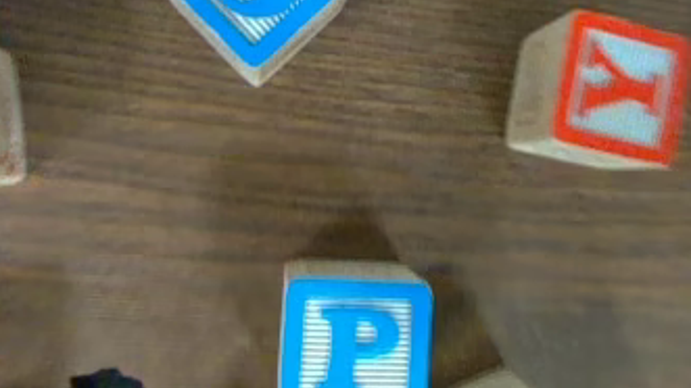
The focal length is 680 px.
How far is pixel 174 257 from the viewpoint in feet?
0.552

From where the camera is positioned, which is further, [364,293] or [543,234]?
[543,234]

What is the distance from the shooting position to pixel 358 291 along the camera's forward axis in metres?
0.140

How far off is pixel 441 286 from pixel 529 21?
0.242 ft

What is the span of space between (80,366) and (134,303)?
0.019 meters

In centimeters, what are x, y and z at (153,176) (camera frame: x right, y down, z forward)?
(-4.5, -0.4, 16.7)

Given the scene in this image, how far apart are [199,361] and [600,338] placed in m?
0.104

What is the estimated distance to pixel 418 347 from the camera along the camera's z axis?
0.142 m

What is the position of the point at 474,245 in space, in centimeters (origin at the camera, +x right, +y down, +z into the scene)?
(3.4, 1.3, 17.5)

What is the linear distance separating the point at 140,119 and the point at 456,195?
0.262ft

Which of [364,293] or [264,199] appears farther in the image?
[264,199]

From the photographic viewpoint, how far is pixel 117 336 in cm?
16.7

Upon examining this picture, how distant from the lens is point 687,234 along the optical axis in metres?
0.181

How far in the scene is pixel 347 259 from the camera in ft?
0.564

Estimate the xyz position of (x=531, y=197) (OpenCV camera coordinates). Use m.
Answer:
(0.049, 0.001, 0.176)

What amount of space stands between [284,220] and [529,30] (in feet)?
0.266

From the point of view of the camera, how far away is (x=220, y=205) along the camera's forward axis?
0.554 ft

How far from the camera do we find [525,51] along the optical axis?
0.170 meters

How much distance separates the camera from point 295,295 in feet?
0.456

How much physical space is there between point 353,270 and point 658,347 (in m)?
0.091

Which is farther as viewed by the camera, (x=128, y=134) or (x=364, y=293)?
(x=128, y=134)
